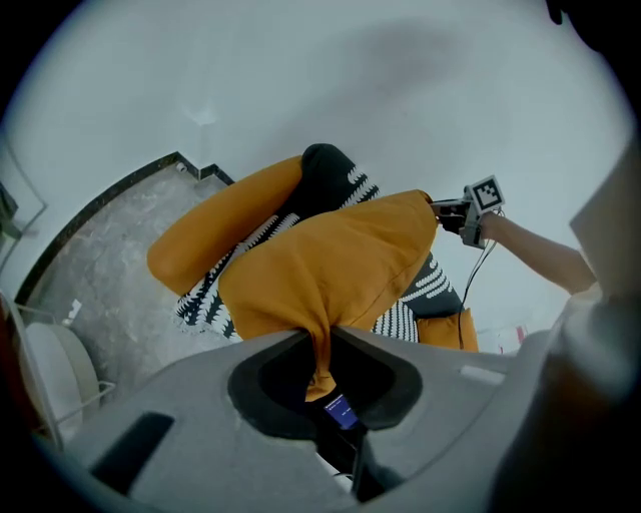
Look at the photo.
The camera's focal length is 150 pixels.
Which has the larger depth value, point x=248, y=211 or point x=282, y=142?
point x=282, y=142
Which is more close to camera, point x=199, y=269 or point x=418, y=332?
point x=199, y=269
the depth at point x=205, y=290?
approx. 33.5 centimeters
Not the pixel distance, the real one: how far is point x=418, y=332 from point x=205, y=290?
approx. 113.4 centimeters
Distance of point x=271, y=171 from the lens?
approx. 44.1 centimeters
Could you estimate how far point x=423, y=127 is from the camera?
approx. 37.0 centimeters
